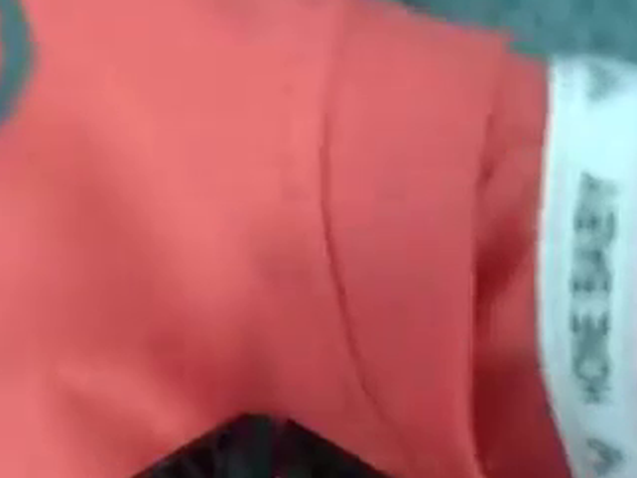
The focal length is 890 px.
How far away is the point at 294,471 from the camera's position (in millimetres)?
118

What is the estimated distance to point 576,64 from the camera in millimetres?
109

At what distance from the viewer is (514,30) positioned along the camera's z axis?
0.111 metres

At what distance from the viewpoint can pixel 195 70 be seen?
108 mm

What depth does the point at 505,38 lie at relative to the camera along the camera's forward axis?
11.1 centimetres

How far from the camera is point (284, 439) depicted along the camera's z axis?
12.5 cm

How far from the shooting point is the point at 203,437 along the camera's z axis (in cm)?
12.1

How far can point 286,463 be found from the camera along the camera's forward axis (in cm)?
12.1

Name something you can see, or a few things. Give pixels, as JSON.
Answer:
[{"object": "white collar label", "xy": [598, 274]}]
